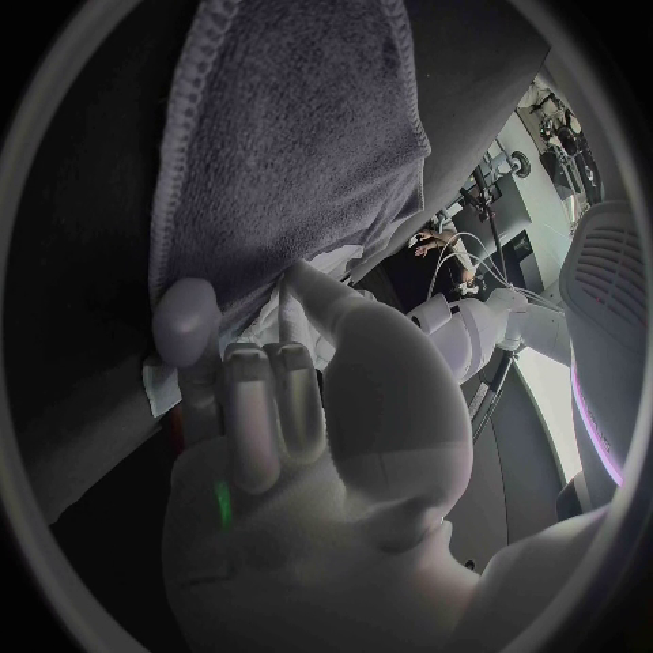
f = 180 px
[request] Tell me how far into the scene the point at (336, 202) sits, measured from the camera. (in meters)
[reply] It's about 0.087 meters away.
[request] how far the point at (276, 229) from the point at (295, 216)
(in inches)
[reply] Around 0.4 inches.
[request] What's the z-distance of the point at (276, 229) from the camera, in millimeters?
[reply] It's about 75 millimeters away.
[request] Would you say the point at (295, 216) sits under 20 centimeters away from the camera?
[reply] Yes
